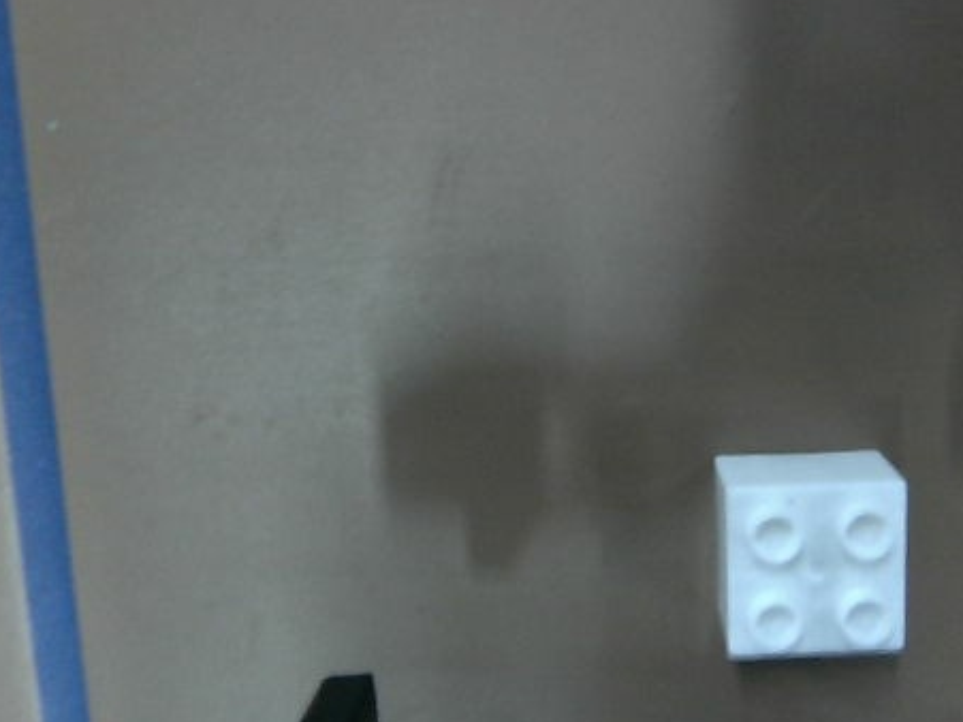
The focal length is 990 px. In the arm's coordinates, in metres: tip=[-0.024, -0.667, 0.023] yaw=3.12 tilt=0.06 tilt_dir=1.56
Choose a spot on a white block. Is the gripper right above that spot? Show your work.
White block: pixel (812, 522)
Where the gripper would land: (672, 598)
Gap right in the image ≈ 0.023 m
Gap up in the image ≈ 0.022 m
Image right, in the arm's axes = (cos(yaw), sin(yaw)) = (cos(3.12), sin(3.12)) = (-1.000, 0.022)
Image up, in the arm's axes = (-sin(yaw), cos(yaw)) = (-0.022, -1.000)
Move = gap right * image right + gap up * image up = 0.023 * (-1.000, 0.022) + 0.022 * (-0.022, -1.000) = (-0.023, -0.021) m
Goal = tip + move = (-0.024, -0.667) + (-0.023, -0.021) = (-0.047, -0.688) m
Length of the move = sqrt((-0.023)^2 + (-0.021)^2) = 0.031 m
Lined up (within 0.02 m)? 0.031 >= 0.02, so no
